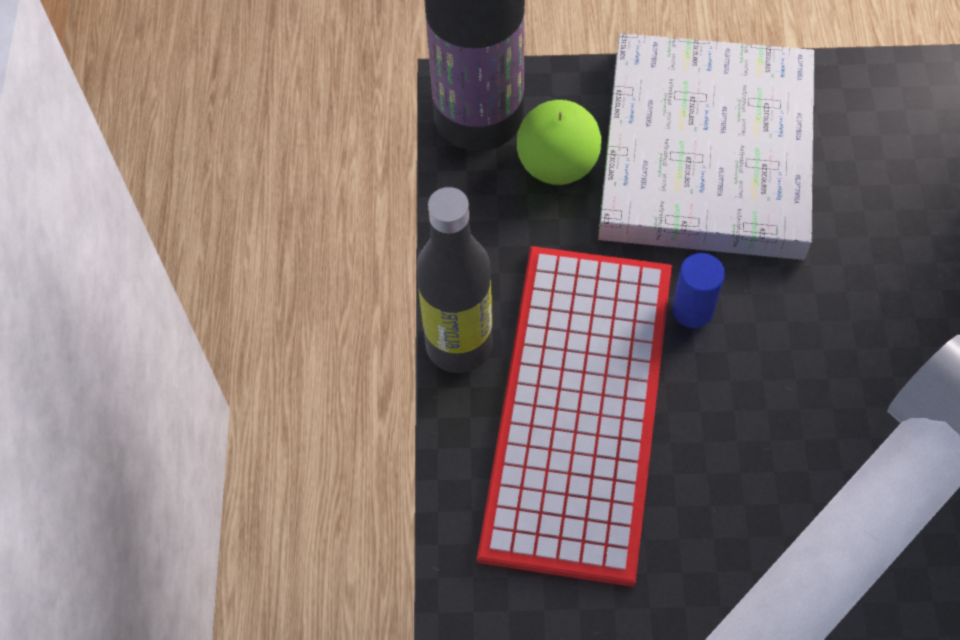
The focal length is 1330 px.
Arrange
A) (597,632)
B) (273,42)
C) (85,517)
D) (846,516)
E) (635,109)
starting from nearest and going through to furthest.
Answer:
(846,516), (597,632), (635,109), (85,517), (273,42)

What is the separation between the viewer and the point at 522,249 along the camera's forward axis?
1.241 m

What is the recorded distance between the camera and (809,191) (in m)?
1.226

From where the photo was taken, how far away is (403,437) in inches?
83.07

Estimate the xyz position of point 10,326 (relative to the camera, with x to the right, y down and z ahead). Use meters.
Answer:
(-0.415, 0.006, 1.179)

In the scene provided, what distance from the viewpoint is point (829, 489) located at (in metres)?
1.126

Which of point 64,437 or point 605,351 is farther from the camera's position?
point 64,437

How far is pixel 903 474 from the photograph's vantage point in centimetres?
65.1

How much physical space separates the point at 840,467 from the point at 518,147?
40.9 cm

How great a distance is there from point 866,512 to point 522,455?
19.78 inches

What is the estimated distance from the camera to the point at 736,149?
1.249m

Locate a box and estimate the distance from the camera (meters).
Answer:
(710, 147), 1.251 meters

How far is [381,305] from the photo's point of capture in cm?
222.1

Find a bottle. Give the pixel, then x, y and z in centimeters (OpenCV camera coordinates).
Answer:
(454,287), at (-2.0, -2.6, 105.3)

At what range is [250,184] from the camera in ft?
7.669

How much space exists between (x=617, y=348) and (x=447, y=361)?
15.0 cm

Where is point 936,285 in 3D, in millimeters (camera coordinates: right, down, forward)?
(416, -31, 1214)

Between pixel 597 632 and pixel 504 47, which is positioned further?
pixel 504 47

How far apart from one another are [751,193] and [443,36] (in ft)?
1.042
